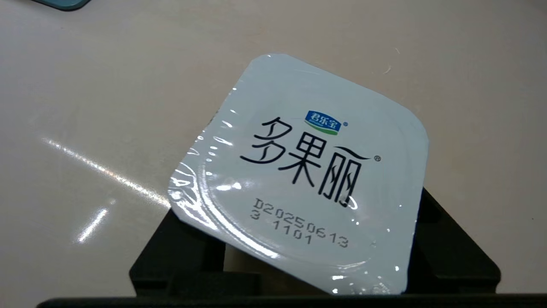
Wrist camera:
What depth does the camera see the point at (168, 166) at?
0.143 m from the camera.

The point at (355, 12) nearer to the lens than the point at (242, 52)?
Nope

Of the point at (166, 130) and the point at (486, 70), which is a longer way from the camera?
The farther one is the point at (486, 70).

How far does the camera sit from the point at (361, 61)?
About 0.194 m.

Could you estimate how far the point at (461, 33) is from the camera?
Somewhere near 0.220 m.

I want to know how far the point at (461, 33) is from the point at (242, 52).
Looks like 0.177 m.

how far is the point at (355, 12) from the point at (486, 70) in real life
Close to 0.106 m.

